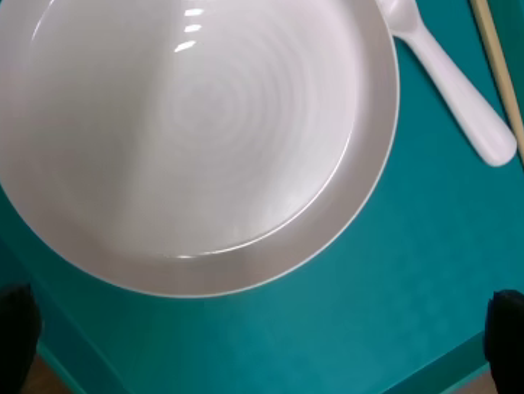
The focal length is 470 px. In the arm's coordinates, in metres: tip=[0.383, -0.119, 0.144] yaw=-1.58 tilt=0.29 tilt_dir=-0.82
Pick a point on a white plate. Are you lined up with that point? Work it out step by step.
White plate: at (190, 80)
Spot straight below the gripper: (198, 136)
Error right in the image ≈ -0.003 m
Error up in the image ≈ 0.027 m
Image right, in the arm's axes = (cos(yaw), sin(yaw)) = (cos(-1.58), sin(-1.58)) = (-0.009, -1.000)
Image up, in the arm's axes = (-sin(yaw), cos(yaw)) = (1.000, -0.009)
Move = error right · image right + error up · image up = -0.003 · (-0.009, -1.000) + 0.027 · (1.000, -0.009) = (0.027, 0.003) m
New position = tip + move = (0.383, -0.119) + (0.027, 0.003) = (0.410, -0.116) m
Length of the move = √(0.027² + 0.003²) = 0.027 m
Lined up (within 0.02 m)? 0.027 ≥ 0.02, so no
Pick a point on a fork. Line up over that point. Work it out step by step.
Fork: at (491, 139)
Spot straight below the gripper: (198, 136)
Error right in the image ≈ 0.163 m
Error up in the image ≈ -0.007 m
Image right, in the arm's axes = (cos(yaw), sin(yaw)) = (cos(-1.58), sin(-1.58)) = (-0.009, -1.000)
Image up, in the arm's axes = (-sin(yaw), cos(yaw)) = (1.000, -0.009)
Move = error right · image right + error up · image up = 0.163 · (-0.009, -1.000) + (-0.007) · (1.000, -0.009) = (-0.008, -0.163) m
New position = tip + move = (0.383, -0.119) + (-0.008, -0.163) = (0.375, -0.282) m
Length of the move = √((-0.008)² + (-0.163)²) = 0.163 m
Lined up already (within 0.02 m)? 0.163 ≥ 0.02, so no
